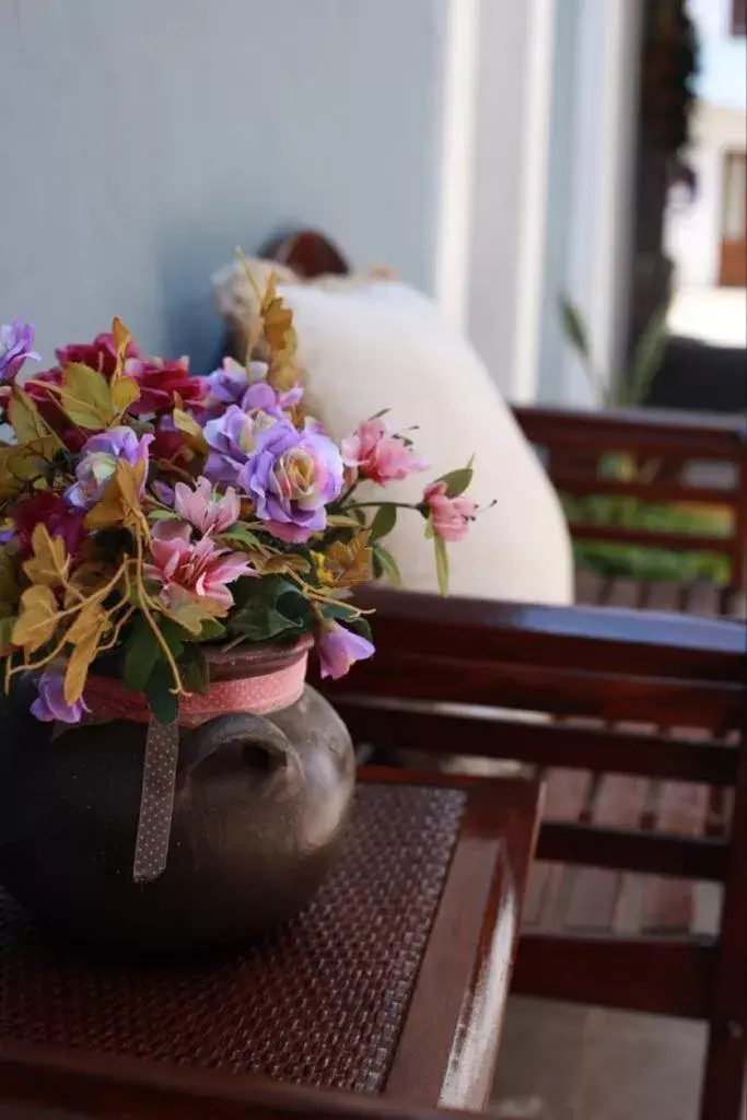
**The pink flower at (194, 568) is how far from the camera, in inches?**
about 46.8 in

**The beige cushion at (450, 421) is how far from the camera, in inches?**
about 78.7 in

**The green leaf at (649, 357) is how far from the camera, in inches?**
about 173.6 in

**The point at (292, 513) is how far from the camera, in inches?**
about 48.0 in

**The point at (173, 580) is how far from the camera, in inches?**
about 46.8 in

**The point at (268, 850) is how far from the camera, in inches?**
about 51.3 in

